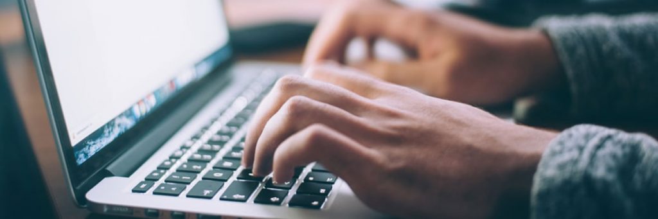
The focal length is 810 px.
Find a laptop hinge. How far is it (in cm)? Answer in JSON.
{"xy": [164, 129], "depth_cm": 54.3}
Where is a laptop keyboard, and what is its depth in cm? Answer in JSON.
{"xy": [225, 168], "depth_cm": 48.1}
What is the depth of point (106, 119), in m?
0.49
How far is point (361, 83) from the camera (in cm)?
49.5
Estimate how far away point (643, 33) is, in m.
0.60
